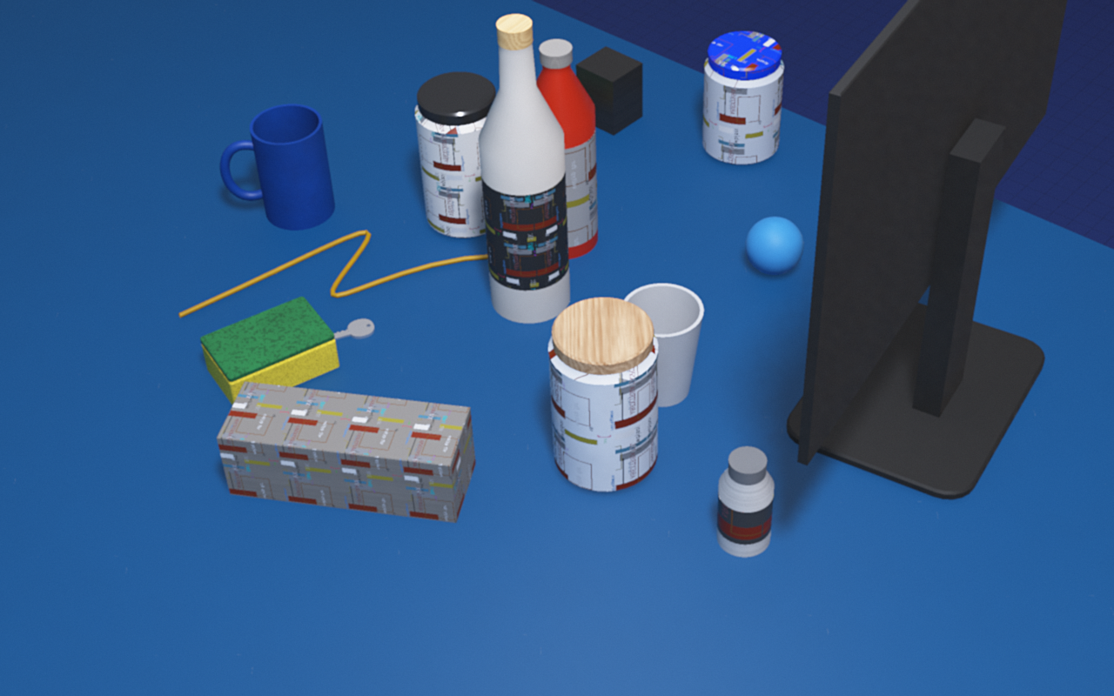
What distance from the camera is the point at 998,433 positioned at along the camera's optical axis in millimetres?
1432

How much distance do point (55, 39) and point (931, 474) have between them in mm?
1188

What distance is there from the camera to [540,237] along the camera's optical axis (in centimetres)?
151.2

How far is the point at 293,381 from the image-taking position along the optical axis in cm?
151.7

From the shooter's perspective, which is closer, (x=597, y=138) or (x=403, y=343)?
(x=403, y=343)

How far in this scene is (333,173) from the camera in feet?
5.804

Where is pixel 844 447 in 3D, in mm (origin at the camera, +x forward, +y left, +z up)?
(1426, -245, -85)

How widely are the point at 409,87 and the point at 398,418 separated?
2.015ft

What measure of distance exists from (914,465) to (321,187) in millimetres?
657

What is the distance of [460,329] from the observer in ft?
5.165

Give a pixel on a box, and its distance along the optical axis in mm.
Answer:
[348, 451], 1361 mm

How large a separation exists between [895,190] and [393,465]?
0.460m

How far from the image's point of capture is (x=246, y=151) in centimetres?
180.5

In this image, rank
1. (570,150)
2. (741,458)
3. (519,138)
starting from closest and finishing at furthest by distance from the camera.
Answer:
(741,458) → (519,138) → (570,150)

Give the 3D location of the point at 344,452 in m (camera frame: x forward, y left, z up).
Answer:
(1.360, 0.173, -0.085)

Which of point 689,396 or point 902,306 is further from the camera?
point 689,396

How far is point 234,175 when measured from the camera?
69.81 inches

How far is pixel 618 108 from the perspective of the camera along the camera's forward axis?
1785 millimetres

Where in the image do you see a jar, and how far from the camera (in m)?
(742, 97), 1.691 m
